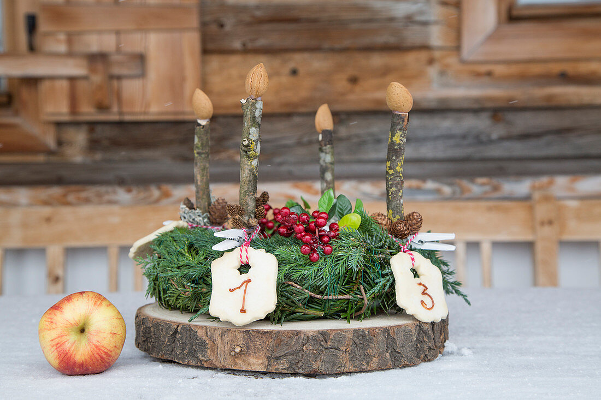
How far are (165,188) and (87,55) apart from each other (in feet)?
1.54

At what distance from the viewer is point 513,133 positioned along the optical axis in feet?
5.53

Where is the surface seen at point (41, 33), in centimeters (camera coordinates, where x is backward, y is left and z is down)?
(-160, 80, -52)

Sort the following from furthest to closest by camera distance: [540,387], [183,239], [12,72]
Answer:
[12,72] > [183,239] > [540,387]

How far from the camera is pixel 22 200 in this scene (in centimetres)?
166

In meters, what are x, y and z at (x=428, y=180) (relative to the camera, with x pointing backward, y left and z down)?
(-1.67, -0.42, -0.06)

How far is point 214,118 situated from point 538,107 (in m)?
1.05

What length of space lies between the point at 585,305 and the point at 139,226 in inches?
49.6

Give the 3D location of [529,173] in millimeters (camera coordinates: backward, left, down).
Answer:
(-1699, -755, -88)

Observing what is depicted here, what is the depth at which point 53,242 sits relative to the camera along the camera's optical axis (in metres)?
1.64

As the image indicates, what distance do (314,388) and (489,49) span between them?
52.7 inches

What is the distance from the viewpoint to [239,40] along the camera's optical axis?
1.62 metres

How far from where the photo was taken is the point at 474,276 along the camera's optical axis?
5.98 ft

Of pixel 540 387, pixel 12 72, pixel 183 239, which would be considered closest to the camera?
pixel 540 387

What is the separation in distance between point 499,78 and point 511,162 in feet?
0.93

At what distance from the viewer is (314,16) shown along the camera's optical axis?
1.62 m

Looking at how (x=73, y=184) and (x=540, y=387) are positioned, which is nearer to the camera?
(x=540, y=387)

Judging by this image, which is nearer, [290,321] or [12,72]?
[290,321]

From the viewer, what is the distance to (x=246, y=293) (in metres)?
0.66

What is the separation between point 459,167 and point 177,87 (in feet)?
3.11

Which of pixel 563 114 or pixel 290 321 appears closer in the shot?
pixel 290 321

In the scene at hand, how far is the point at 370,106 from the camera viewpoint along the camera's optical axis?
1.63 meters

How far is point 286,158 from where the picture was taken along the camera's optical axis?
1.69 meters
